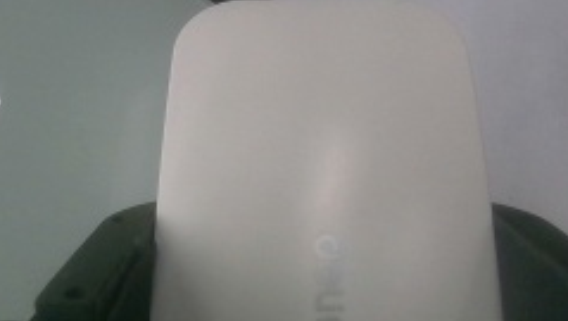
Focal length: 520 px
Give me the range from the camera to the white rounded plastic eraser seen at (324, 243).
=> I'd say 83 mm.
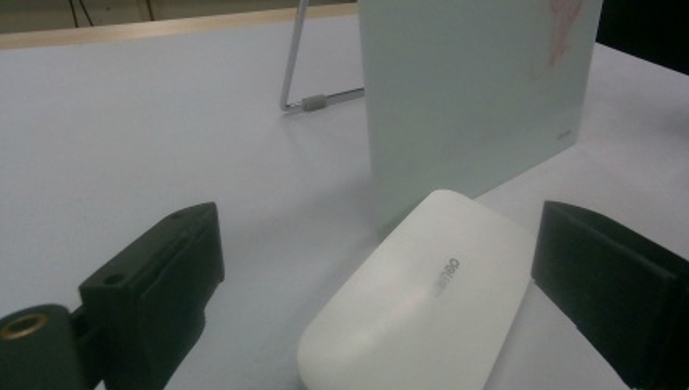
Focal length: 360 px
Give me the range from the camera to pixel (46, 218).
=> I'd say 191 mm.
